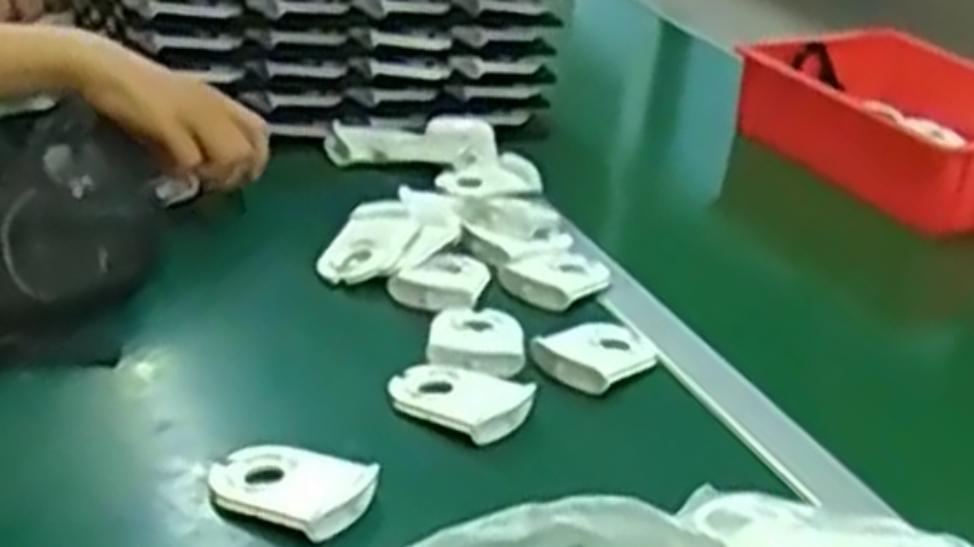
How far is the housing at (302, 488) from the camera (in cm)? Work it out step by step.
Edge pixels: (206, 473), (368, 508)
Actual size ≈ 8.5 cm
Apparent size = √((368 − 206)² + (508 − 473)²) = 166 px
Focal length ≈ 1310 px
Depth = focal length × actual size ÷ apparent size = 1310 × 8.5 ÷ 166 = 67.1 cm
